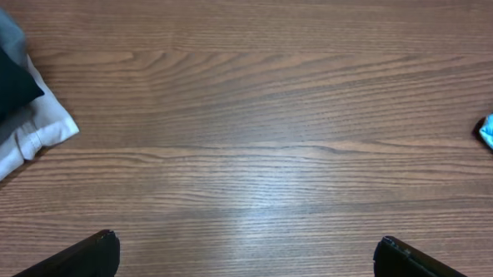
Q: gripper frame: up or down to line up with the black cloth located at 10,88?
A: Move the gripper up.
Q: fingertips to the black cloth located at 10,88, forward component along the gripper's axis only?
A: 136 millimetres along the approach axis.
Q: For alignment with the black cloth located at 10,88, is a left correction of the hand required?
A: Yes
